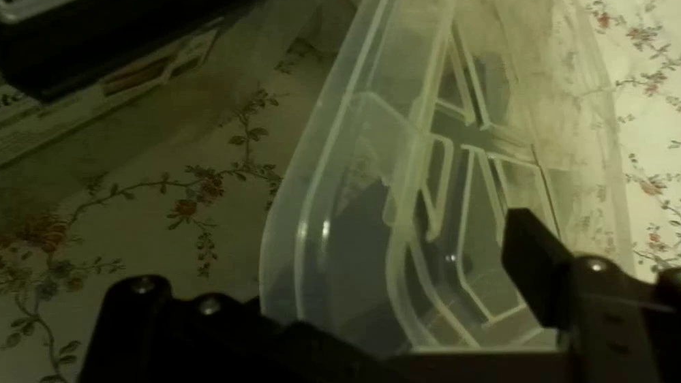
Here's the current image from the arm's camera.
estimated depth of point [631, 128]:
22.7 inches
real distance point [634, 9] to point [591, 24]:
4.8 inches
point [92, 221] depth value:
12.8 inches
